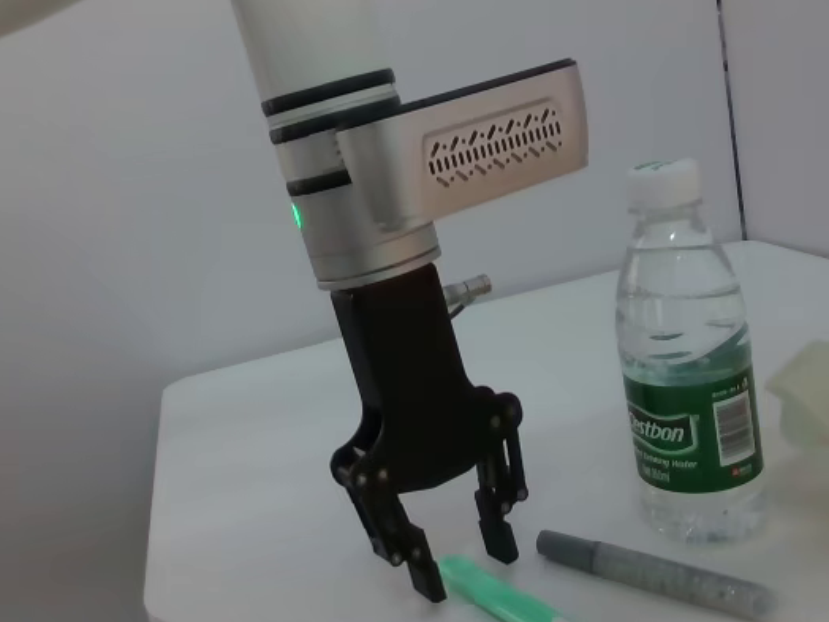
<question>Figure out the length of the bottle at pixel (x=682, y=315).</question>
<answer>Somewhere around 181 millimeters.</answer>
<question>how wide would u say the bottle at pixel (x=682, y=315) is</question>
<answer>Just about 58 millimeters.</answer>
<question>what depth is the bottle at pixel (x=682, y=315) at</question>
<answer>The bottle at pixel (x=682, y=315) sits about 436 millimeters away.</answer>
